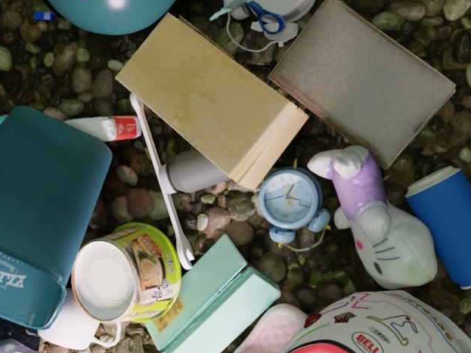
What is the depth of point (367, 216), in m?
0.853
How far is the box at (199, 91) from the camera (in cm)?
93.3
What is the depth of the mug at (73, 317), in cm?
103.3
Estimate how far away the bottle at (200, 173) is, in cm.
99.4
